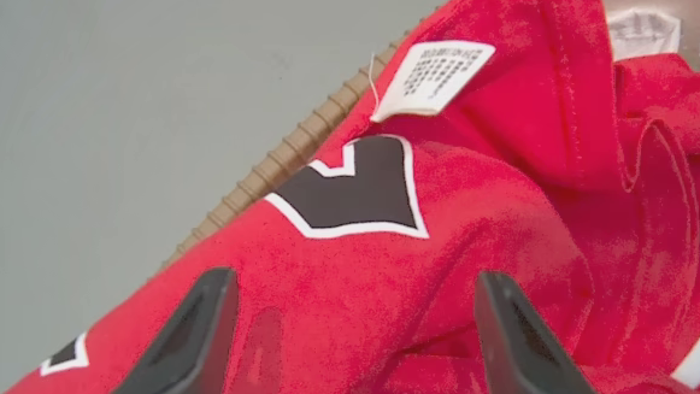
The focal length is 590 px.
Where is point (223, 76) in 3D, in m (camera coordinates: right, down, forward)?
(-0.082, -0.078, 0.399)

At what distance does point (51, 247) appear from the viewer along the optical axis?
368 millimetres

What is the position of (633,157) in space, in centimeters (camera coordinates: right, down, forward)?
(9.6, -1.3, 20.4)

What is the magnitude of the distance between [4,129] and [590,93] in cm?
37.5

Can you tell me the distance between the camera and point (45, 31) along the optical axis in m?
0.427

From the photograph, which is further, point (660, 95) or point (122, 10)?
point (122, 10)

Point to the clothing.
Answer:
(412, 324)

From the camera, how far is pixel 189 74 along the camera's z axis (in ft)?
1.319

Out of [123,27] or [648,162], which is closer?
[648,162]

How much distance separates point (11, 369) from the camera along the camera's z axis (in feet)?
1.120

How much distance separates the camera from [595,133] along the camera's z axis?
194mm

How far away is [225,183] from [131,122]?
8.0cm

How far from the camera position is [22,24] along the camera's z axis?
431mm

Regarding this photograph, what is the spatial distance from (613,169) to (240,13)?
292 mm

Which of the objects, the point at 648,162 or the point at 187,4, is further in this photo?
the point at 187,4

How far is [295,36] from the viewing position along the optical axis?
0.404m

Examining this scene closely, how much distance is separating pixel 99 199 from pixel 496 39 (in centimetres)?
28.2

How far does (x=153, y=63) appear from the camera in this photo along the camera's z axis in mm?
408
